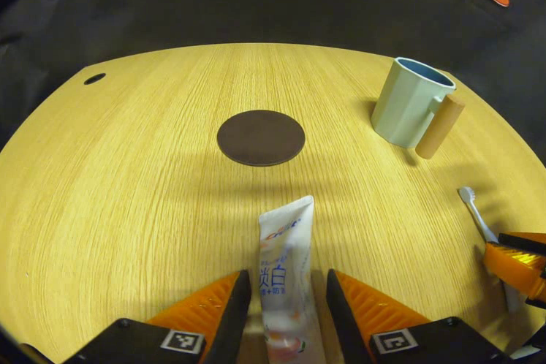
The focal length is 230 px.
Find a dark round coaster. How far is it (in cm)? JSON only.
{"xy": [260, 137], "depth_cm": 22.0}
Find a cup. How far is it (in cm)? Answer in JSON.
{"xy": [406, 102], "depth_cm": 19.7}
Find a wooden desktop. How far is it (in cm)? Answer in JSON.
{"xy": [111, 187], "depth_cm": 16.5}
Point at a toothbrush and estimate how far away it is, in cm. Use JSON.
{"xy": [468, 198], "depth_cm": 19.2}
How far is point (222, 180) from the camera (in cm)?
18.4
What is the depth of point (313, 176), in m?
0.20
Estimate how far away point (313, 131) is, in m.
0.24
